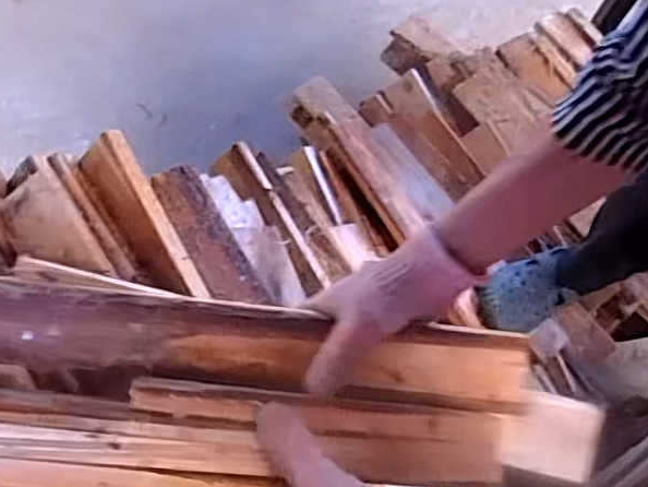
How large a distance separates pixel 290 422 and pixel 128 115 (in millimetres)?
1817

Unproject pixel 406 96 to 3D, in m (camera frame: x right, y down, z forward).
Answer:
(0.144, -0.255, 1.090)

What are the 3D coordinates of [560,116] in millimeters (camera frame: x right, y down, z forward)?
(150, -81, 396)

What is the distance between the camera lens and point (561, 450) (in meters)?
0.528

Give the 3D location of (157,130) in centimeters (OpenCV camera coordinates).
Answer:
(-54.7, -37.4, 208.8)

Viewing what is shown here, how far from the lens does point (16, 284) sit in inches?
19.28

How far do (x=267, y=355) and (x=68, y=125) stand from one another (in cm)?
182.7

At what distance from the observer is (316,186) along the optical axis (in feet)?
3.106

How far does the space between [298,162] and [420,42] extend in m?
0.418

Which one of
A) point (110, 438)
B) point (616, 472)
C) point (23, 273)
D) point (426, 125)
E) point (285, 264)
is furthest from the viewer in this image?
point (426, 125)

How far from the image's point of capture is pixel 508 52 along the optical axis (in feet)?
3.793

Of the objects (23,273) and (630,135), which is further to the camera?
(23,273)

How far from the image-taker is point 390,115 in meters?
1.062

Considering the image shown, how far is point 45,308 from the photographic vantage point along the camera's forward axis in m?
0.484

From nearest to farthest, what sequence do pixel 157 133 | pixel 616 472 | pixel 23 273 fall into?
1. pixel 23 273
2. pixel 616 472
3. pixel 157 133

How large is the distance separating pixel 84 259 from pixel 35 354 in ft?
0.332

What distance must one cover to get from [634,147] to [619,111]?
0.030 m

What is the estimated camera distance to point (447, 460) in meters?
0.470

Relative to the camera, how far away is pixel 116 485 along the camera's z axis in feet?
1.456

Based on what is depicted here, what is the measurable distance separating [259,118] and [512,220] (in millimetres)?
1739

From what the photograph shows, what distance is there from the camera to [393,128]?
40.63 inches

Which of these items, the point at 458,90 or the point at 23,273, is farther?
the point at 458,90

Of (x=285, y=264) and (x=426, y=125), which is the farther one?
(x=426, y=125)
